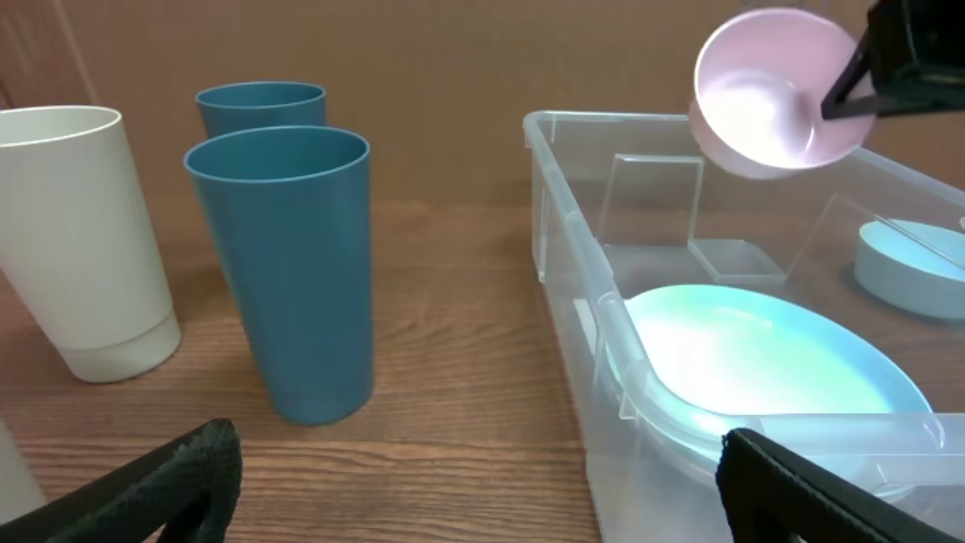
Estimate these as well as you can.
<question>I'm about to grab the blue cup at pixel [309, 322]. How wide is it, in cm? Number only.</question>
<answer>7.4</answer>
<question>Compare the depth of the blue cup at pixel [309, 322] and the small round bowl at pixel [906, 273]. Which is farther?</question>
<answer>small round bowl</answer>
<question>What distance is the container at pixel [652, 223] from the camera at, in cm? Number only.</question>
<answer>49.3</answer>
